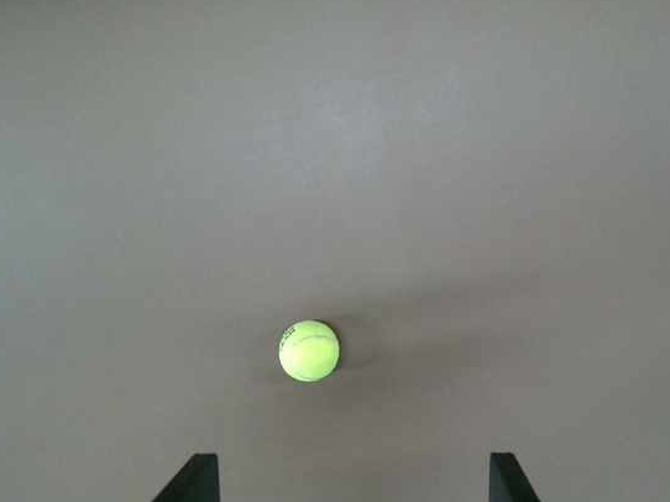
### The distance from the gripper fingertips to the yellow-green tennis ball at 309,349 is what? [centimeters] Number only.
34.2

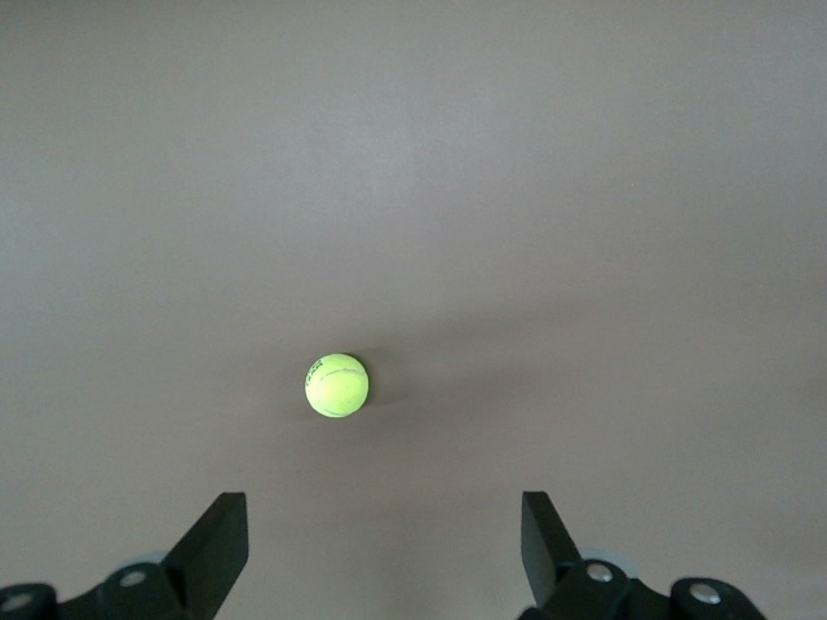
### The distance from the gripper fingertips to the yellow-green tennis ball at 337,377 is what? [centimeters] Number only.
34.3

